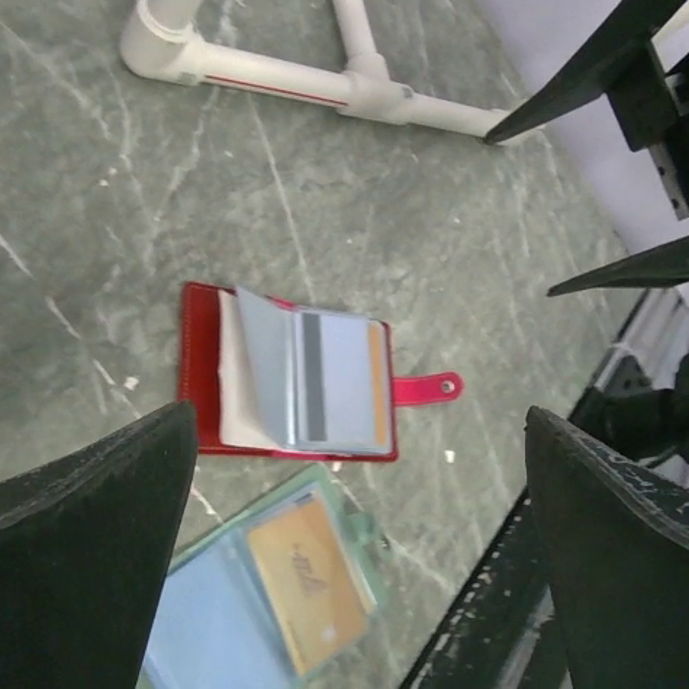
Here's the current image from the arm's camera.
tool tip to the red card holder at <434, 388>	0.319 m
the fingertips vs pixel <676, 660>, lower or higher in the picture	higher
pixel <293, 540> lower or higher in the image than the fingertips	lower
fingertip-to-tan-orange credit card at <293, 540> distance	0.249 m
